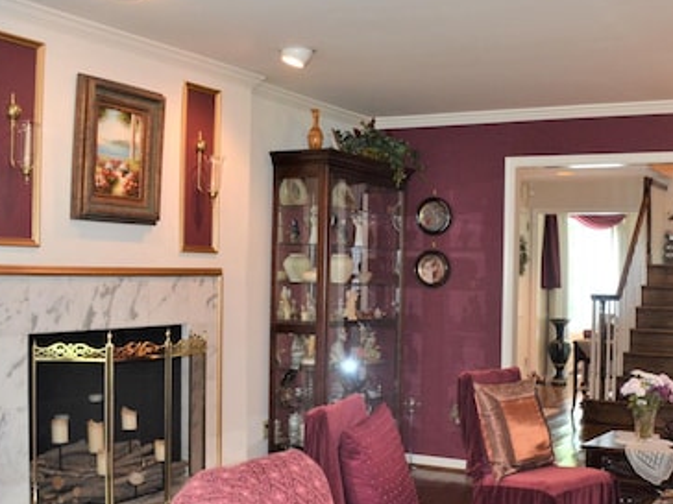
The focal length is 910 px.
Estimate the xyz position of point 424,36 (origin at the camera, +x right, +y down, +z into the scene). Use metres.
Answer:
(0.44, -1.07, 4.54)

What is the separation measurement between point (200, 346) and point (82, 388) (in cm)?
71

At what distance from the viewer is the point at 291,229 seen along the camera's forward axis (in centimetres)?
610

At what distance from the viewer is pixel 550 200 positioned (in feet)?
32.7

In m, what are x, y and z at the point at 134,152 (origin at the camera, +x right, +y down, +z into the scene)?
(-1.03, -0.51, 4.73)

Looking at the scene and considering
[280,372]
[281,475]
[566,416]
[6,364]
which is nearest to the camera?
[281,475]

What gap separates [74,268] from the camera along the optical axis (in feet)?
14.5

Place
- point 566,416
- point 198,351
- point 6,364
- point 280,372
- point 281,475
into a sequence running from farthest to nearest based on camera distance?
point 566,416 → point 280,372 → point 198,351 → point 6,364 → point 281,475

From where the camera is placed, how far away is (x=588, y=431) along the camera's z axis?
750 centimetres

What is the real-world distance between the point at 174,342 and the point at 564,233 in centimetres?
870

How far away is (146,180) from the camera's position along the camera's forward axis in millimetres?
4778

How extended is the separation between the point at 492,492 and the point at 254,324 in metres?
2.22

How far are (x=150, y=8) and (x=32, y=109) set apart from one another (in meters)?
0.71

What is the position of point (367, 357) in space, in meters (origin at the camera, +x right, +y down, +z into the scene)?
(0.22, 0.76, 6.52)

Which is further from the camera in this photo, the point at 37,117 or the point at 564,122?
the point at 564,122

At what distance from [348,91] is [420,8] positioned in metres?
2.01

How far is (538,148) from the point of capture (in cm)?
652

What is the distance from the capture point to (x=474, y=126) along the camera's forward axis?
6769 millimetres

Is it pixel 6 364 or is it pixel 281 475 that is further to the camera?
pixel 6 364

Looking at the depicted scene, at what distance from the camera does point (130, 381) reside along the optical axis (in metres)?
4.66

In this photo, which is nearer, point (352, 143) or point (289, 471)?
point (289, 471)

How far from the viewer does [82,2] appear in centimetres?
417

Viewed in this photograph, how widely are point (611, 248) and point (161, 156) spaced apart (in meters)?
9.13
